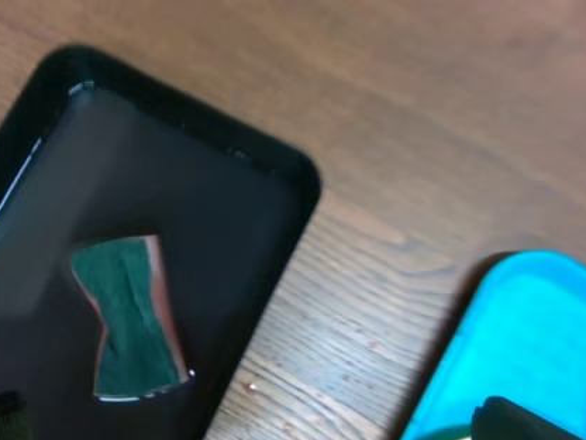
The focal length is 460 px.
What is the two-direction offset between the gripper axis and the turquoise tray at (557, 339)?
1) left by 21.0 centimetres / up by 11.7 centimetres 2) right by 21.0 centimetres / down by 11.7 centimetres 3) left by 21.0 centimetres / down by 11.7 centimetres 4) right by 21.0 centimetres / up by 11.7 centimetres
2) right by 21.0 centimetres / down by 11.7 centimetres
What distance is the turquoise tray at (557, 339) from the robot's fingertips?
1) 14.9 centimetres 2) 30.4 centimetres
2) 30.4 centimetres
